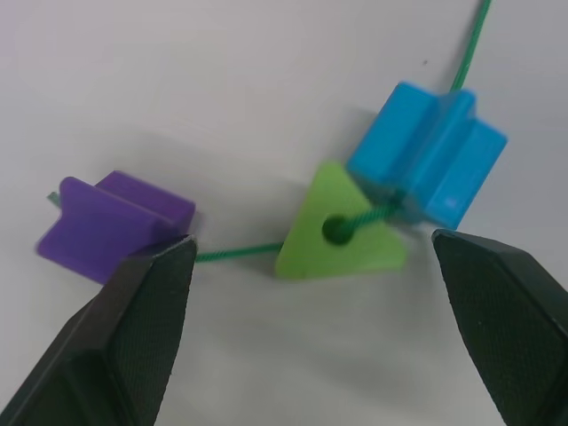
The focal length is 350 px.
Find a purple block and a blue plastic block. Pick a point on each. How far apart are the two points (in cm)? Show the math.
Purple block: pixel (122, 215), depth ≈ 9.5 cm
Blue plastic block: pixel (427, 155), depth ≈ 8.9 cm
Offset across the image ≈ 8.2 cm
Depth offset = 9.5 - 8.9 = 0.6 cm
Straight-line distance = √(offset across the image² + depth offset²) = √(8.2² + 0.6²) = 8.2 cm
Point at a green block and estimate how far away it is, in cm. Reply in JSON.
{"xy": [308, 256], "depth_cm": 9.5}
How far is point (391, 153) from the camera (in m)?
0.096
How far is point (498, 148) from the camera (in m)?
0.091
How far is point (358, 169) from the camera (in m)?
0.096
